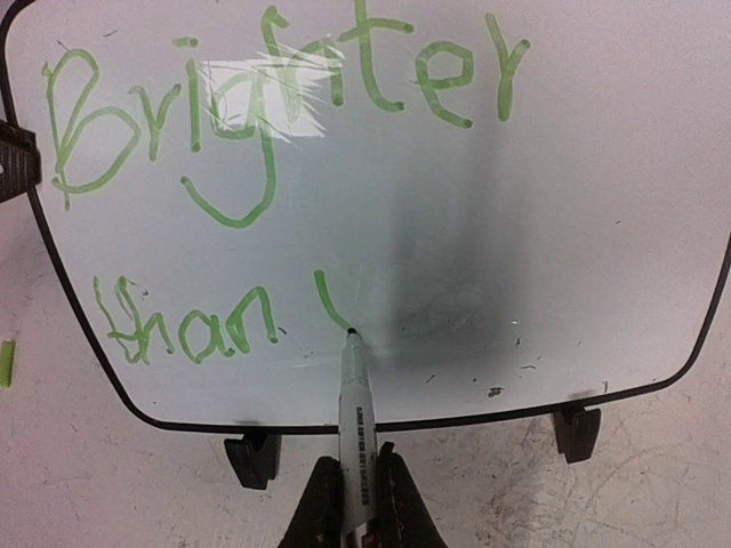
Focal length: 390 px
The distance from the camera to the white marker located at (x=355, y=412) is 4.2 inches.
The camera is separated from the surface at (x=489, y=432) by 7.3 inches.
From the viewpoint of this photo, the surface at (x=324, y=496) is 2.8 inches away.
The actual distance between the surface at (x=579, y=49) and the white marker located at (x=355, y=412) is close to 4.9 inches.
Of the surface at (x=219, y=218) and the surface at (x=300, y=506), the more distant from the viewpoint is the surface at (x=219, y=218).
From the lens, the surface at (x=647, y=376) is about 5.9 inches away.
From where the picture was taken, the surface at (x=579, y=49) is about 3.5 inches away.
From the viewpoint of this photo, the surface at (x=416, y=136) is 4.2 inches away.
